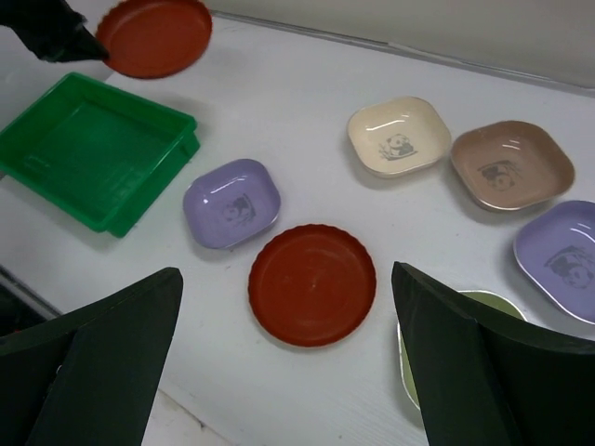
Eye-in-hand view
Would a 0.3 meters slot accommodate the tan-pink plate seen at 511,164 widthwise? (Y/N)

Y

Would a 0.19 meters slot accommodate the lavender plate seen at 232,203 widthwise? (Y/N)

Y

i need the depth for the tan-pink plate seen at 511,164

0.540 meters

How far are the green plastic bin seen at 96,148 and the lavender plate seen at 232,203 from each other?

0.335 meters

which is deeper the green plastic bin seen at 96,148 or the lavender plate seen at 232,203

the green plastic bin

